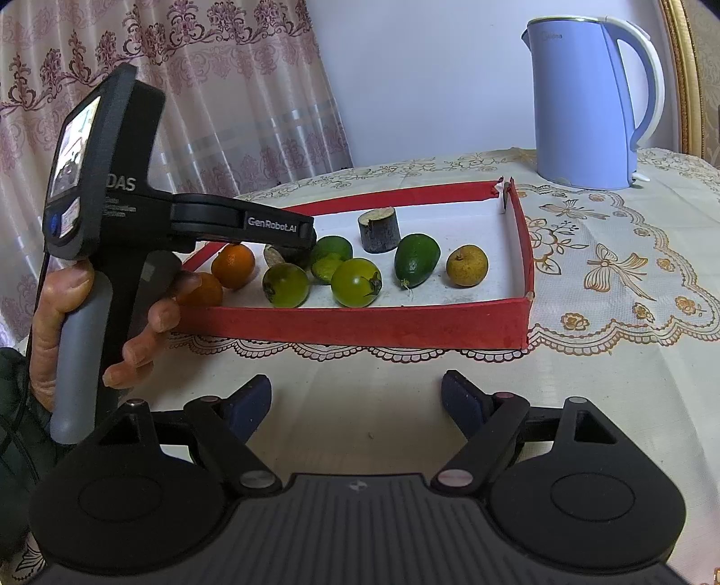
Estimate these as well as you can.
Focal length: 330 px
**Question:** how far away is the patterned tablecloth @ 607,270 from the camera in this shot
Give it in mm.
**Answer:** About 198 millimeters.

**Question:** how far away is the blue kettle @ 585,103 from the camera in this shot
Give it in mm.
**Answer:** About 280 millimeters.

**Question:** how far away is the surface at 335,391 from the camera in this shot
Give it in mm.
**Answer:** About 178 millimeters.

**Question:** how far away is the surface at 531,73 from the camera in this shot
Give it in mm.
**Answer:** About 718 millimeters.

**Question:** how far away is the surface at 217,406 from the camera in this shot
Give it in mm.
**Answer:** About 92 millimeters.

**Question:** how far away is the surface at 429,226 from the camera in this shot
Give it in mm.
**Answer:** About 309 millimeters.

